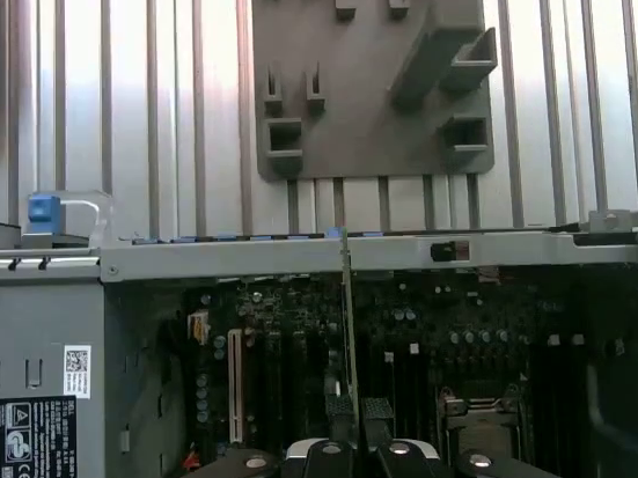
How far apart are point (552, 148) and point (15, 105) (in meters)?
0.474

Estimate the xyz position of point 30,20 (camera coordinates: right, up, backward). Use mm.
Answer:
(-253, 192, -404)

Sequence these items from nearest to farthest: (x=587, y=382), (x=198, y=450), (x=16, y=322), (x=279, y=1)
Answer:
(x=16, y=322) → (x=198, y=450) → (x=587, y=382) → (x=279, y=1)

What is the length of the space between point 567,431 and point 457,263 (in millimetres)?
245

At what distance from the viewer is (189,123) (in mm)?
401

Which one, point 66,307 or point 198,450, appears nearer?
point 66,307

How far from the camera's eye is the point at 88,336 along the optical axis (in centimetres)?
22.5

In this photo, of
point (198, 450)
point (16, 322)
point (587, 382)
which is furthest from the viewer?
point (587, 382)

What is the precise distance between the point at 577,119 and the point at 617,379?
22.6 cm

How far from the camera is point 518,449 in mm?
365

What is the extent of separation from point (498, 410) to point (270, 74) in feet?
1.100

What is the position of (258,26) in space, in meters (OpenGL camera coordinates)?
(-0.053, 0.186, -0.402)

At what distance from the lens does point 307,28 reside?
40.3 centimetres

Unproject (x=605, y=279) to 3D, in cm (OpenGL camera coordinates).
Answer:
(21.3, -3.0, -33.4)

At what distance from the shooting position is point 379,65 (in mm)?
402

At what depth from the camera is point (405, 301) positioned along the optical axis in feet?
1.232

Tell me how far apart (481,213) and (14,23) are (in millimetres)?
442

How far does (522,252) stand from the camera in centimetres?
22.9

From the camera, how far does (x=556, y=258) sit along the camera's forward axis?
242 mm

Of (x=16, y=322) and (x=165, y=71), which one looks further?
(x=165, y=71)

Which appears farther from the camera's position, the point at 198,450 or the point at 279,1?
the point at 279,1

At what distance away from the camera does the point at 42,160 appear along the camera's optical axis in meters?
0.395

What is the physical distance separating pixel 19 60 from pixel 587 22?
513 mm
